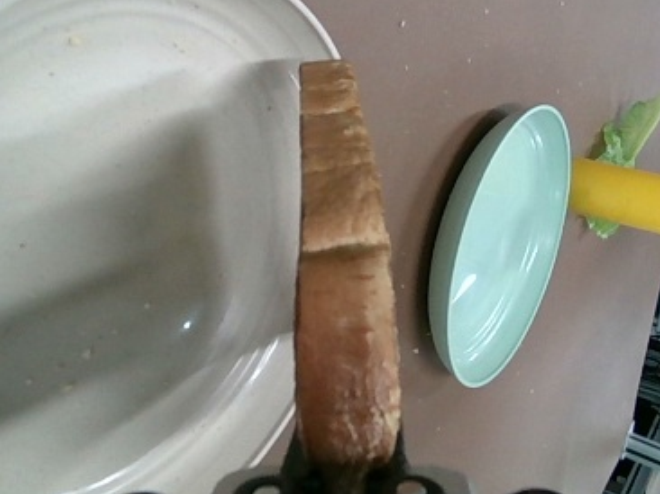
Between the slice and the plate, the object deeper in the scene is the plate.
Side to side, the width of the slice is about 1.7 cm.
